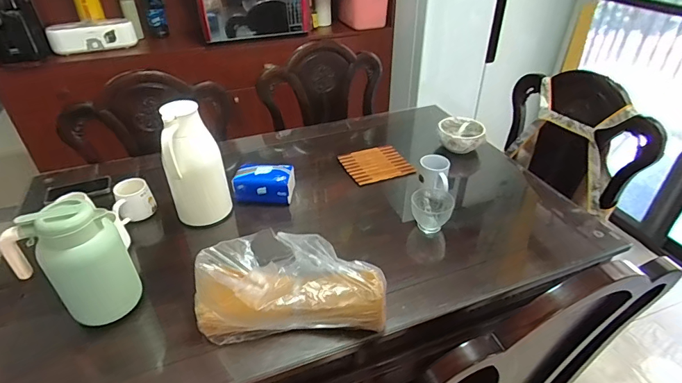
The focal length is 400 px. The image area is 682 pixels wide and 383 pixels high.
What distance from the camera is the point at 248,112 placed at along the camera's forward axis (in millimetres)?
2137

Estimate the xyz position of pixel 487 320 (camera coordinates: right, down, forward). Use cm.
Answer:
(34.7, 30.6, 94.7)

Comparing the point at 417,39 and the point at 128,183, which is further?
the point at 417,39

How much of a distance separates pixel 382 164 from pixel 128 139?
0.89 metres

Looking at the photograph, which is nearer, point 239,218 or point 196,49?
point 239,218

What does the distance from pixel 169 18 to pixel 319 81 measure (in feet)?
3.20

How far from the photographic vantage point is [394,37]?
89.96 inches

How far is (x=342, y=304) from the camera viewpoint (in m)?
0.73

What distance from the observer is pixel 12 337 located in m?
0.79

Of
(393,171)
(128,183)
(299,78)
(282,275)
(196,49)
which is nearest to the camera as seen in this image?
(282,275)

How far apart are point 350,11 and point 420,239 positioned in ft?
5.31

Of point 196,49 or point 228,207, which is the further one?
point 196,49

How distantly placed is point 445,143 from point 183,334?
100.0cm

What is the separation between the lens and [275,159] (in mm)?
2501

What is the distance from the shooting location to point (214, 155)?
1017 millimetres

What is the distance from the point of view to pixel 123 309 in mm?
814

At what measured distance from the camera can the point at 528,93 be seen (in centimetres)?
155.5

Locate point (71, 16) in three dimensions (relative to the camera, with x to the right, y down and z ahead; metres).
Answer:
(-1.340, -0.870, 1.984)

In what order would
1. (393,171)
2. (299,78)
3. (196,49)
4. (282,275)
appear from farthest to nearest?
(196,49), (299,78), (393,171), (282,275)

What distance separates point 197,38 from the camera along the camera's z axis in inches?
82.62

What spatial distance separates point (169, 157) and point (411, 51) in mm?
1596

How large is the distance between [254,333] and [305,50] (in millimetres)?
1197

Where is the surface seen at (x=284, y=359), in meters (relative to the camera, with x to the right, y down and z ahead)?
(-0.116, 0.344, 0.814)
